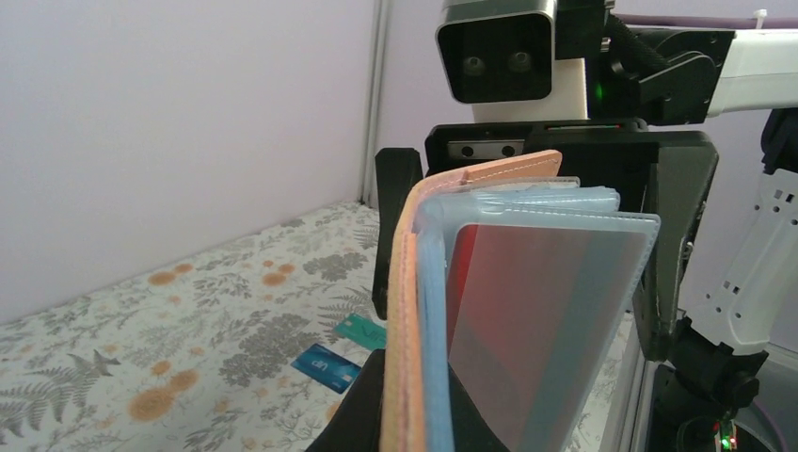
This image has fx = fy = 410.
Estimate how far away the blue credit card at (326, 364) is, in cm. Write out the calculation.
Real span ~ 4.6 cm
Edge pixels: (317, 381), (334, 352)
Span in pixels = sqrt((334 - 317)**2 + (381 - 352)**2) = 34 px
Depth = focal length * real span / span in pixels = 410 * 4.6 / 34 = 55.5 cm
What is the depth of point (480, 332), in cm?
11.3
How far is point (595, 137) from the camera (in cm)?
16.6
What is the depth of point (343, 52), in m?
0.89
